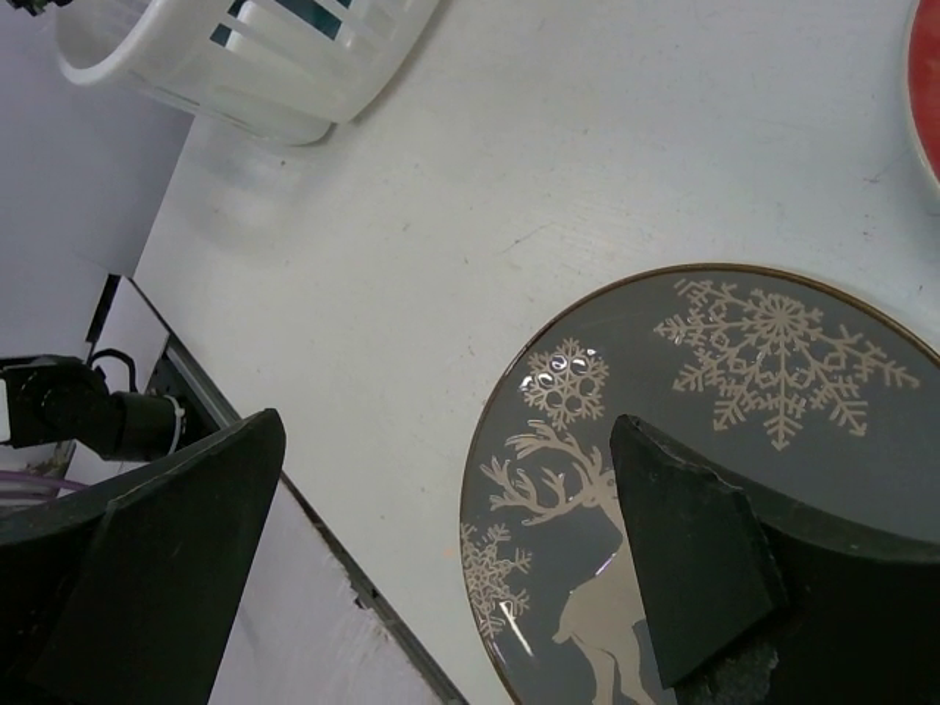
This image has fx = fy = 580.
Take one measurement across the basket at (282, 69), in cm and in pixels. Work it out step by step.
Real size ≈ 24.4 cm
Opposite edges: (63, 71), (394, 71)
Size in pixels = 394 - 63 = 331 px
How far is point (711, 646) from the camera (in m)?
0.089
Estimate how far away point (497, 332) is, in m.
0.327
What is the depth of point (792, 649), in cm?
6.8
